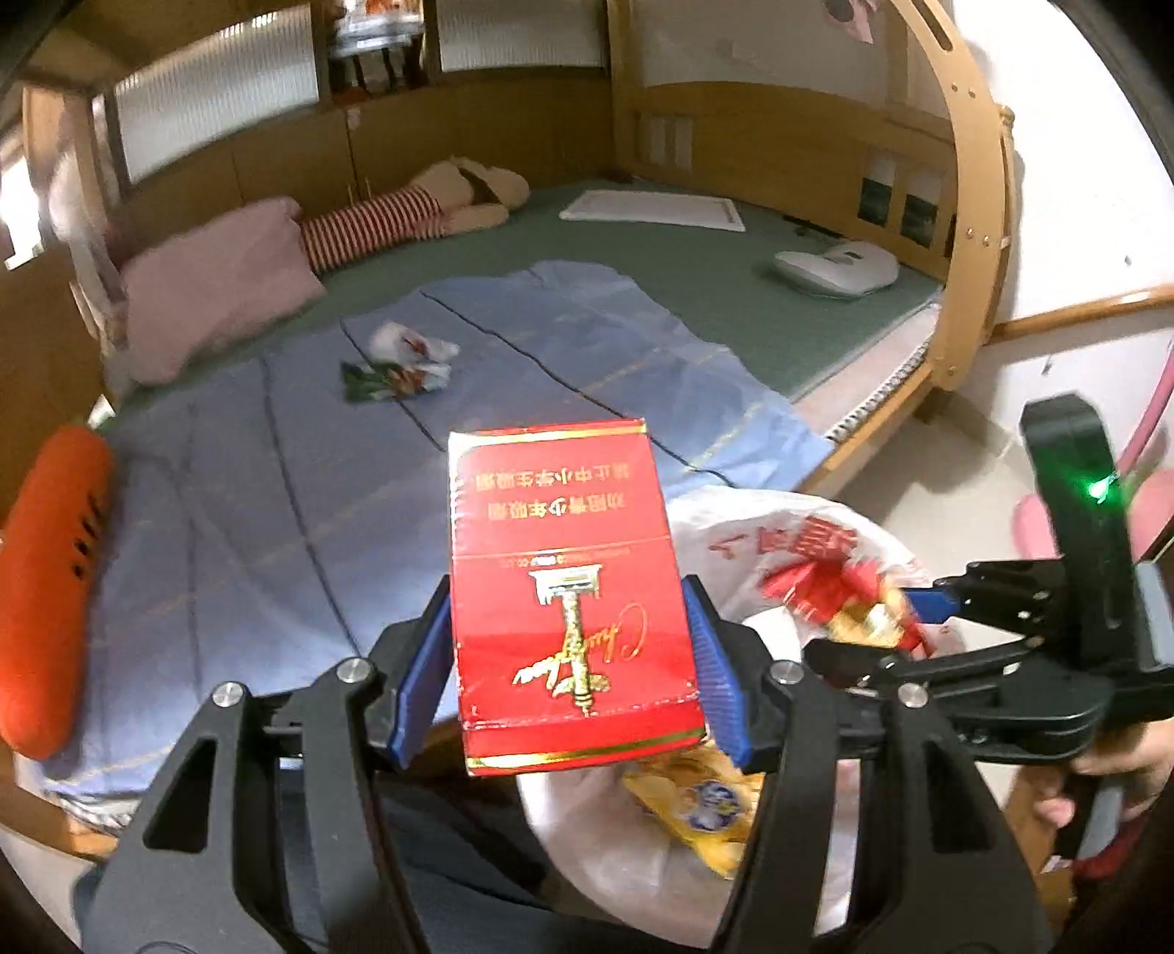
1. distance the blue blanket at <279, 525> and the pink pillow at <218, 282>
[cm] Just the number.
73.8
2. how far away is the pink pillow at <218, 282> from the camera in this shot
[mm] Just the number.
693
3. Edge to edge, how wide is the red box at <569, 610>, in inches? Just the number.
2.2
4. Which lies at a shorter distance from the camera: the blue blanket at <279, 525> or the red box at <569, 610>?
red box
